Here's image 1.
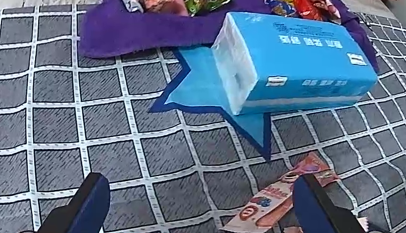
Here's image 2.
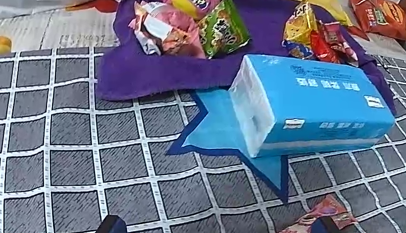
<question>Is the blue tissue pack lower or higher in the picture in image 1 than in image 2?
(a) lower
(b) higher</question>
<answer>(b) higher</answer>
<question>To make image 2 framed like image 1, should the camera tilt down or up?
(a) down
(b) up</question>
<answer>(a) down</answer>
